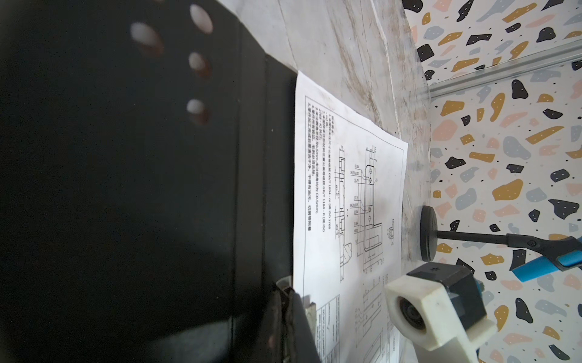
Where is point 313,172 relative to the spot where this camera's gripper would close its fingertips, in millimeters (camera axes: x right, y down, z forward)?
(16, -61, 26)

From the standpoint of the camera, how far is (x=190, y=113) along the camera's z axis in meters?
0.063

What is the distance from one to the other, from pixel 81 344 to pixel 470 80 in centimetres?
79.3

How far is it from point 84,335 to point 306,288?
0.091m

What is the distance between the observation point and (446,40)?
1.438ft

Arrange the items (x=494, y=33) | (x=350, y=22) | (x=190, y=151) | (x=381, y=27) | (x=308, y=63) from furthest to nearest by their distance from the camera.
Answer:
(x=494, y=33) → (x=381, y=27) → (x=350, y=22) → (x=308, y=63) → (x=190, y=151)

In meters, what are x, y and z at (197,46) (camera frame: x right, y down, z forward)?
(-0.030, -0.045, 0.067)

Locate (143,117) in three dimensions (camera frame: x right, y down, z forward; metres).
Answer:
(-0.038, -0.019, 0.054)

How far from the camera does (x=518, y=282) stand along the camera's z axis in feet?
1.605

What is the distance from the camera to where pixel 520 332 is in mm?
481

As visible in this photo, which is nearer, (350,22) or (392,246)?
(350,22)

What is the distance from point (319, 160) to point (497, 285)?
685 millimetres

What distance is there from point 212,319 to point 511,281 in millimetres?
738

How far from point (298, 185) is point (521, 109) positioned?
715 mm

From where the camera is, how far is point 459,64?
0.510 m

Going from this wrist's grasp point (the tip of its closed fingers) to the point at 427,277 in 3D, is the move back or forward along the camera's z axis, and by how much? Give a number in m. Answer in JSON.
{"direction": "forward", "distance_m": 0.042}

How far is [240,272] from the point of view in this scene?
0.258ft

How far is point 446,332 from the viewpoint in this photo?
0.367 ft

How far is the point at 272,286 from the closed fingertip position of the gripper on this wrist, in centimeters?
1.2

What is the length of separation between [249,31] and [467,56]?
63.7cm

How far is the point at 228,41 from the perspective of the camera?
7.6cm

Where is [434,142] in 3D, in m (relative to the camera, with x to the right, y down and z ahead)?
(0.441, -0.137, 0.604)

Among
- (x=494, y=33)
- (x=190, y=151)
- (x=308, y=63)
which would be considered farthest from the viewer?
(x=494, y=33)

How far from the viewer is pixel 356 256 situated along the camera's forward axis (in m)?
0.167

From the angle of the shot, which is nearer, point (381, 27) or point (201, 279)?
point (201, 279)

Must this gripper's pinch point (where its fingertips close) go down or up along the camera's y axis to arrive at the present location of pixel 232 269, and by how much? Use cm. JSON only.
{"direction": "up", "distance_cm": 2.4}

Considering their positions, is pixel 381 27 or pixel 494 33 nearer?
pixel 381 27
